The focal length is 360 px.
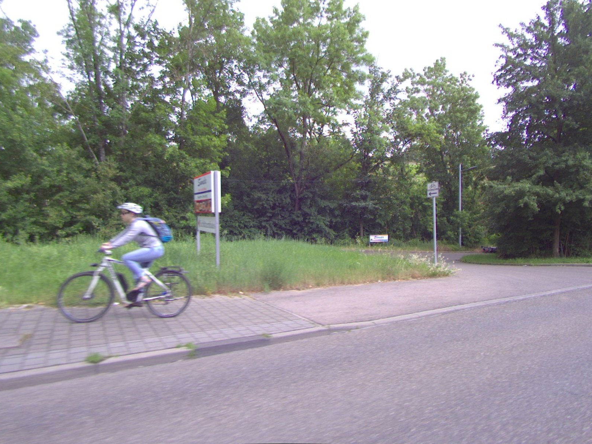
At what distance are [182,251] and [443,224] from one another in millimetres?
37793

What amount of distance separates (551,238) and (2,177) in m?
28.7

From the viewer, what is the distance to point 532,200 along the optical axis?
1636 cm

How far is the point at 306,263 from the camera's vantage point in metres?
10.1

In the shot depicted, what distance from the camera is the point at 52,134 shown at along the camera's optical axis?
21.1 metres

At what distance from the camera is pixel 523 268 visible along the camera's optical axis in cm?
1287

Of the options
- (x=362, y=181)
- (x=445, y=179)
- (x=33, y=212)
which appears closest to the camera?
(x=33, y=212)

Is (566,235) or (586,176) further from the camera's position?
(566,235)

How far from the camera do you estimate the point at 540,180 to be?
18290mm

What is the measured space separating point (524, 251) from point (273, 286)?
17817mm

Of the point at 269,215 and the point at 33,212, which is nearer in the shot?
the point at 33,212

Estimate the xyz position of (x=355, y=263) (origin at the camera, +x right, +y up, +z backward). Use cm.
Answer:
(172, -118, -1066)

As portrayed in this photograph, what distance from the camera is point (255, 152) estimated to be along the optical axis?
39671 mm

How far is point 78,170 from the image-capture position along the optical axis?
67.7ft

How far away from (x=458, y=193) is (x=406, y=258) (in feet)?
97.3

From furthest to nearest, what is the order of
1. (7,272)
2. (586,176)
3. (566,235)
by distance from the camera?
(566,235) > (586,176) > (7,272)

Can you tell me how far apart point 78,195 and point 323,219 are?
73.0 ft

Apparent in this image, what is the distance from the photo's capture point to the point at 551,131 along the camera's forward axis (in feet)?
61.0

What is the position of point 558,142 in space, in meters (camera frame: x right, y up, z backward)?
(12.26, 3.57, -17.28)

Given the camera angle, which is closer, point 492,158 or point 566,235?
point 492,158

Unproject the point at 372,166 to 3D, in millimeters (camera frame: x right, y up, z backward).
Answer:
(7727, 5407, -37100)

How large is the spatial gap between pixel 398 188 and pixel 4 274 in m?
37.8

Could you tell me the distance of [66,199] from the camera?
20449mm
